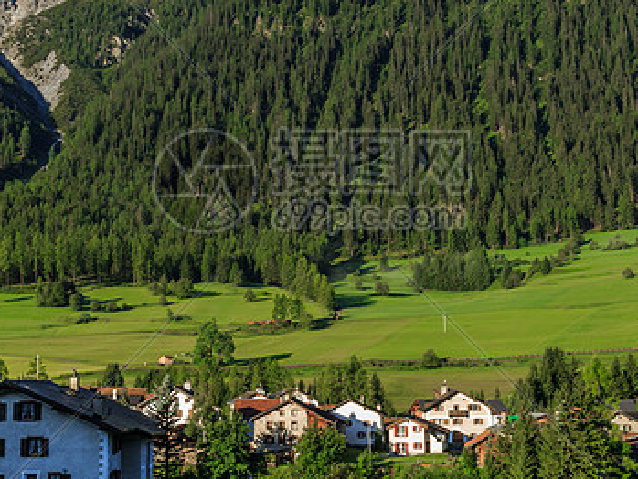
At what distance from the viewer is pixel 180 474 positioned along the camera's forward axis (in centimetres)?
7923

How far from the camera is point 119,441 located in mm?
63393

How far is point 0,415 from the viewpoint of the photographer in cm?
6188

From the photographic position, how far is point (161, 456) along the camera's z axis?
80024 millimetres

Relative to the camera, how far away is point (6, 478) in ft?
200

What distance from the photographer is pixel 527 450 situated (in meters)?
78.0

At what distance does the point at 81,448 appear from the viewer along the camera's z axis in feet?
199

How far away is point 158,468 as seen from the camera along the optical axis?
76533 millimetres

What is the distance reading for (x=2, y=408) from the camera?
203 feet
